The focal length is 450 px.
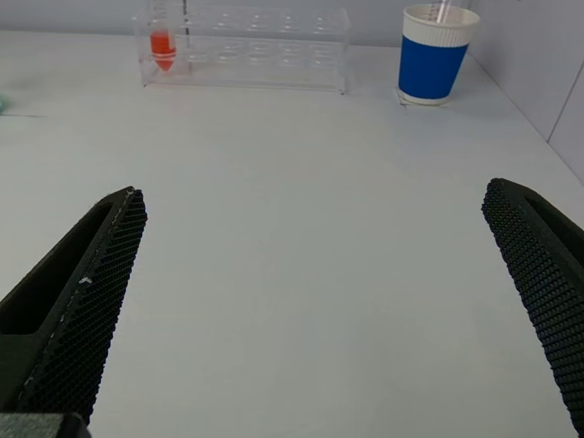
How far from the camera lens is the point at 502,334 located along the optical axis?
26.6 centimetres

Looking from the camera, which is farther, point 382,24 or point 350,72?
point 382,24

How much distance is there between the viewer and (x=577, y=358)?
86 millimetres

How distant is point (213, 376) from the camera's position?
23.4 centimetres

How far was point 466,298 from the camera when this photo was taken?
28.6 centimetres

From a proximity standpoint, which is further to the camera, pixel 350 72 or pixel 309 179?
pixel 350 72

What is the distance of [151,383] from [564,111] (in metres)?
0.43

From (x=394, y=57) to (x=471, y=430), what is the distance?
524 millimetres

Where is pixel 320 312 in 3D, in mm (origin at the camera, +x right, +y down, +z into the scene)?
(17, 56, 271)

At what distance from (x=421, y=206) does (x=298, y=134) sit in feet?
0.47

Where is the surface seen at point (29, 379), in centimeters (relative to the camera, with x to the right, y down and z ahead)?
(-4.0, 2.5, 6.8)

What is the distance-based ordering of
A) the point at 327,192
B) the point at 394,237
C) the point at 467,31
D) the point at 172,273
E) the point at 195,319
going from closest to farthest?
the point at 195,319
the point at 172,273
the point at 394,237
the point at 327,192
the point at 467,31

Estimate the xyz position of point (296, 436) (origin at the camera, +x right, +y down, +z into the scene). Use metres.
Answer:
(0.002, 0.103, 0.212)

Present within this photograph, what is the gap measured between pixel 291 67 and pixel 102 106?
21.6 cm

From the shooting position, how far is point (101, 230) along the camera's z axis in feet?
0.33

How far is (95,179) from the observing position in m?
0.36

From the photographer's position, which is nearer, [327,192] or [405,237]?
[405,237]

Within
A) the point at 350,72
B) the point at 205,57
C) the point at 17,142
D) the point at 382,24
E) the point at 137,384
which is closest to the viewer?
the point at 137,384

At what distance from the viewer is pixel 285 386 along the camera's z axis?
0.23m

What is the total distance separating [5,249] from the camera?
11.67 inches

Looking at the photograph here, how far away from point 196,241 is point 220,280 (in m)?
0.04

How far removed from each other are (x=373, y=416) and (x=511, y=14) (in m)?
0.51

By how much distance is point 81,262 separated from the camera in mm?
93
